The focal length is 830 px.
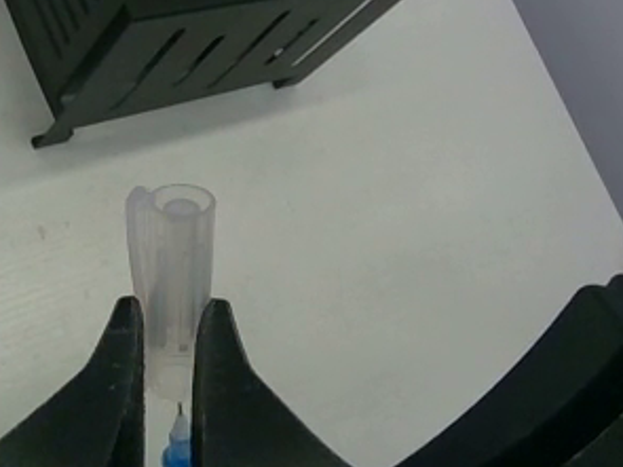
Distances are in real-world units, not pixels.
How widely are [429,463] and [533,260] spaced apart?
442mm

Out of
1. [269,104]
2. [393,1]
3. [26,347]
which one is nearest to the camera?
[26,347]

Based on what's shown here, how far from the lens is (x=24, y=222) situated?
39.8 cm

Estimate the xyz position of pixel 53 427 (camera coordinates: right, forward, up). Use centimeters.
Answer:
(-2.8, 8.8, -2.1)

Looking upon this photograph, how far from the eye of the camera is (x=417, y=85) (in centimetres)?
60.2

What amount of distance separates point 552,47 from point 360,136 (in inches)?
11.00

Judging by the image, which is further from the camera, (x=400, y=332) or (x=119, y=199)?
(x=400, y=332)

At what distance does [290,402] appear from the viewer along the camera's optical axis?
1.496 feet

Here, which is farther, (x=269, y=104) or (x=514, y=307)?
(x=514, y=307)

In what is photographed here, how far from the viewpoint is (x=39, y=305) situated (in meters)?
0.390

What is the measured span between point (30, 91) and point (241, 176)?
131 mm

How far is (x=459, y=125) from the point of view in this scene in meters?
0.614

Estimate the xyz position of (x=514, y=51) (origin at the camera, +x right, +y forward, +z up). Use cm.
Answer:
(16.2, 68.5, 14.7)

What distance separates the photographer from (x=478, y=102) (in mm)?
636

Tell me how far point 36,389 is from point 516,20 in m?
0.508

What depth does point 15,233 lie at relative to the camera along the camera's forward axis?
39.4 cm

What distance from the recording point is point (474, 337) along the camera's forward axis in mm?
553

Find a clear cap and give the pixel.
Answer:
[167, 267]
